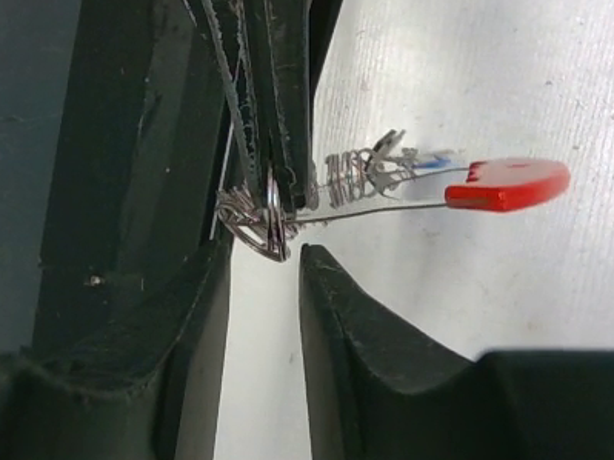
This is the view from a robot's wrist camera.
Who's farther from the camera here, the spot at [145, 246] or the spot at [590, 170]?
spot at [145, 246]
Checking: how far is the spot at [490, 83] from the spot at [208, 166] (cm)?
19.1
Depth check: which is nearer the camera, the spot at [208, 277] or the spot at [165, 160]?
spot at [208, 277]
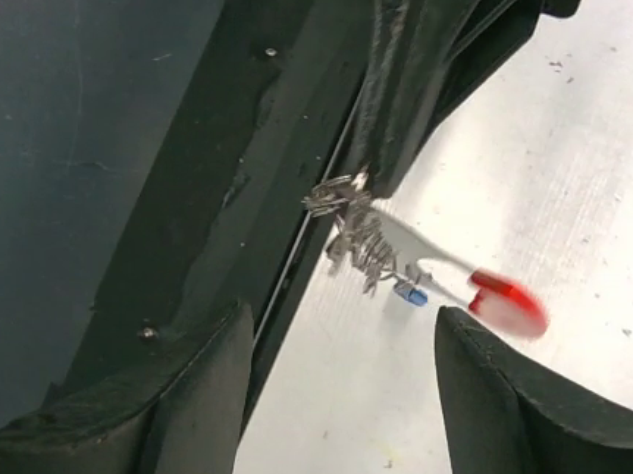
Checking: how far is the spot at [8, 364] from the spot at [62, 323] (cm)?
5.8
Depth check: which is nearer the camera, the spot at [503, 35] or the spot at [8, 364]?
spot at [503, 35]
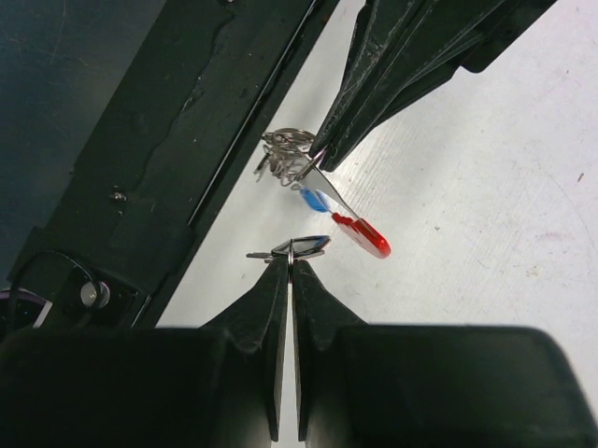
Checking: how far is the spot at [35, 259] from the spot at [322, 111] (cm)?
34.4
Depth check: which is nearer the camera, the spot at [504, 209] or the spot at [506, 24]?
spot at [506, 24]
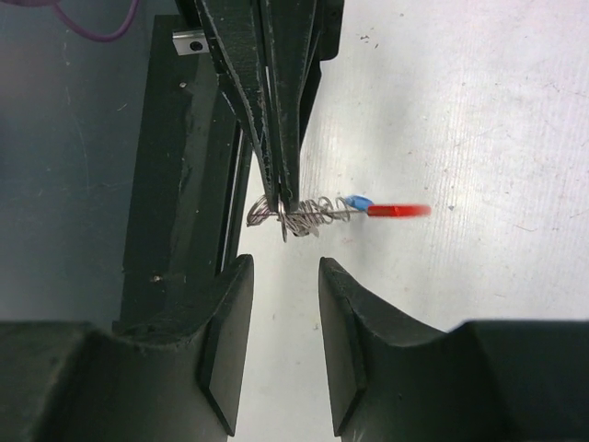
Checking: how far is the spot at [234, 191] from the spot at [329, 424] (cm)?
28.5
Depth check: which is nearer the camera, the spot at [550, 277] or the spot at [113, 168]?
spot at [550, 277]
